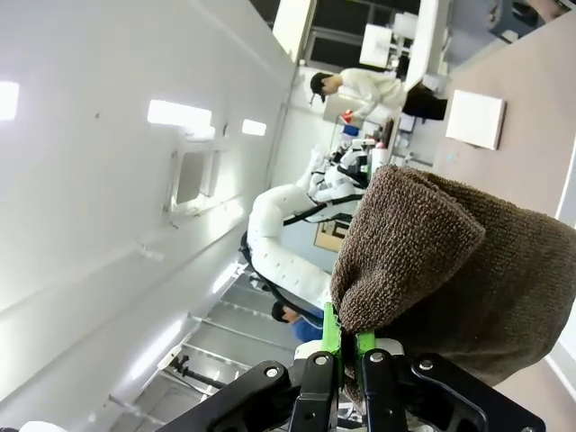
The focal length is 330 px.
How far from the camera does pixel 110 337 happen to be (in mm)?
2383

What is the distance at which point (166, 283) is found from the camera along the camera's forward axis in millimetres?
3195

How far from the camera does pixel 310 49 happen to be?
5.845 metres

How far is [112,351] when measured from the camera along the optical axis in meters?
2.444

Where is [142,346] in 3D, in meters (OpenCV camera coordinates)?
(-1.404, 1.212, 2.938)

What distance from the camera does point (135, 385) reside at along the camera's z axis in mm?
2798

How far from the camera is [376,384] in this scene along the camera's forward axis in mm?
83

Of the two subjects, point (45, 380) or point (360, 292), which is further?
point (45, 380)

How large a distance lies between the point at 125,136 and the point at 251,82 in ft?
7.972

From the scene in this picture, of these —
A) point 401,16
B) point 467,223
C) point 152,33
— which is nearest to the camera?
point 467,223

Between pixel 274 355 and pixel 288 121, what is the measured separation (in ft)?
13.661

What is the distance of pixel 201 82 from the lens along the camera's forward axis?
9.418ft

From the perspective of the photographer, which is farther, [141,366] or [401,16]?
[401,16]

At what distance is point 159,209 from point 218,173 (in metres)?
1.151

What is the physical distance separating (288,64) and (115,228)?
4.531 metres

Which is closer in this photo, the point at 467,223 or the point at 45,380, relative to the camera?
the point at 467,223

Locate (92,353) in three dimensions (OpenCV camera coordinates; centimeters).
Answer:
(-150.9, 100.8, 216.3)

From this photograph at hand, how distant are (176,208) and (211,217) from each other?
92.4cm

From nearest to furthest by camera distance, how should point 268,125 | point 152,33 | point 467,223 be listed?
1. point 467,223
2. point 152,33
3. point 268,125

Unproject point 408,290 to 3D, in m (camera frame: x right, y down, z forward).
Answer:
(0.043, 0.022, 0.105)

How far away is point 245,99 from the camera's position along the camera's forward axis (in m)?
4.024

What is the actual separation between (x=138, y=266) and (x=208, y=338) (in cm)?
162.7

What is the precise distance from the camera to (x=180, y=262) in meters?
3.419
